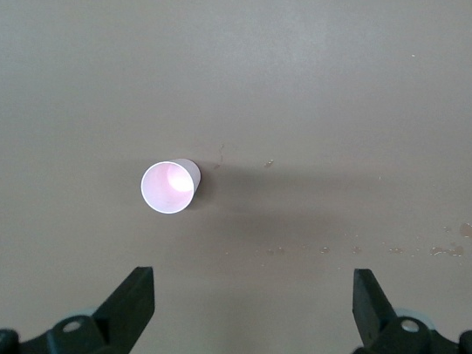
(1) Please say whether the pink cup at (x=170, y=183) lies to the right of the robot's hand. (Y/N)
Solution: N
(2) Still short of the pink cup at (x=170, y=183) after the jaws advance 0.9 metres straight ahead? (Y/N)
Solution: N
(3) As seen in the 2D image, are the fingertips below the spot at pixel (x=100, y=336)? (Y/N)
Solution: N
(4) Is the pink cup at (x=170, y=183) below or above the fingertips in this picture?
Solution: above
